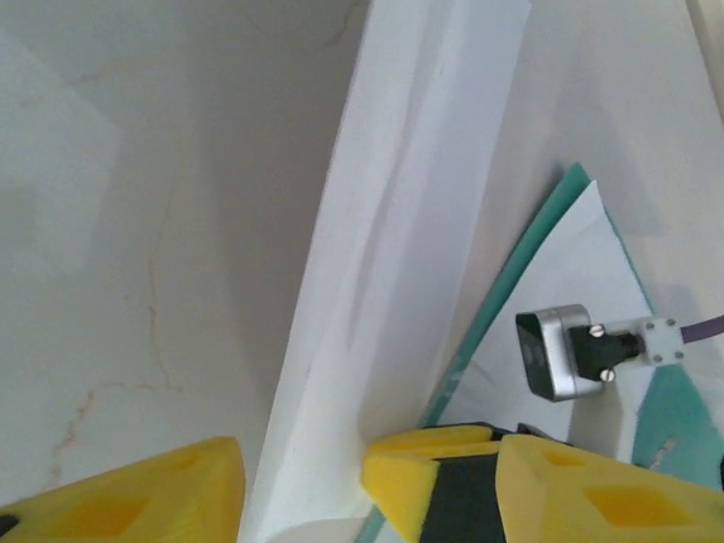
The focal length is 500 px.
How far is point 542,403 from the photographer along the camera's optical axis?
32.9cm

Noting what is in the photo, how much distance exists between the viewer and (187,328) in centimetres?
18.5

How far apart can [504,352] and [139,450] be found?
20.7 centimetres

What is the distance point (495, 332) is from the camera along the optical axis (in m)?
0.29

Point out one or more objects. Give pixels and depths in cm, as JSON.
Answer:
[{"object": "long raised ridge", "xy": [387, 264], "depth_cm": 24.0}]

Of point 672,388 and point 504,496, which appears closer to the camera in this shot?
point 504,496

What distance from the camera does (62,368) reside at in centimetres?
16.2

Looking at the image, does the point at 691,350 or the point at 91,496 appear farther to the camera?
the point at 691,350

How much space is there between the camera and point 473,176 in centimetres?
27.1

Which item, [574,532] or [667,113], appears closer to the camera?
[574,532]

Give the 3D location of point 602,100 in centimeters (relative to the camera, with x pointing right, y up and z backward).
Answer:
(16.7, 11.9, -34.3)

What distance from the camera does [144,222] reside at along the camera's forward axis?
173 millimetres

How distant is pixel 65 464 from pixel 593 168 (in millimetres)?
344

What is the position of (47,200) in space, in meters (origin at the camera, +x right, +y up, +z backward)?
(-0.099, 0.022, -0.155)

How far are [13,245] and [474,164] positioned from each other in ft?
0.70

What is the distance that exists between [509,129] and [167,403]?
22.9 cm

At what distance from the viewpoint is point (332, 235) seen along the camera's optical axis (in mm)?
220

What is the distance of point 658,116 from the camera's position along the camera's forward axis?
15.63 inches
